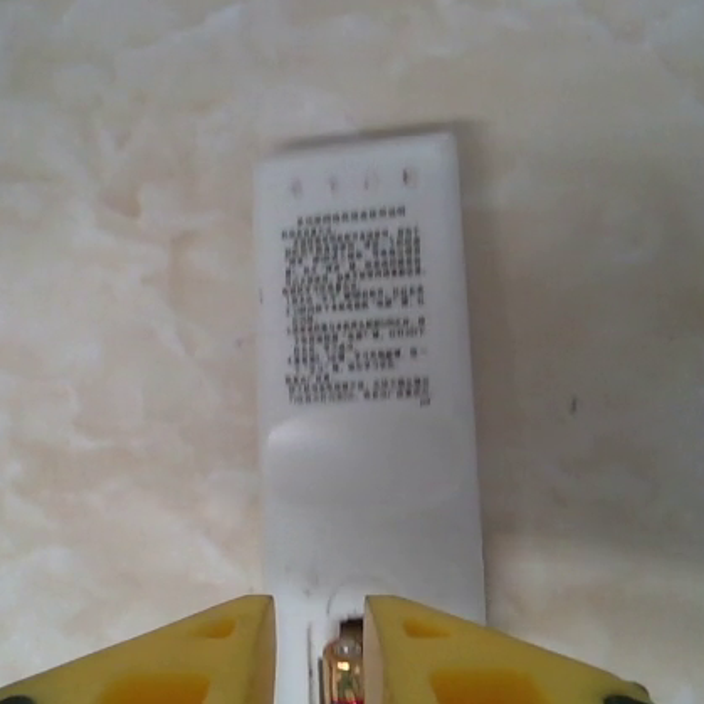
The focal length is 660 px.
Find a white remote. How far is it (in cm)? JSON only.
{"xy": [367, 378], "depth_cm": 14.3}
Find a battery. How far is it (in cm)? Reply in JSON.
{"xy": [343, 669], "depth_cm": 13.6}
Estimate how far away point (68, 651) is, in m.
0.170
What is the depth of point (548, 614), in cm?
14.9
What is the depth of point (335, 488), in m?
0.142
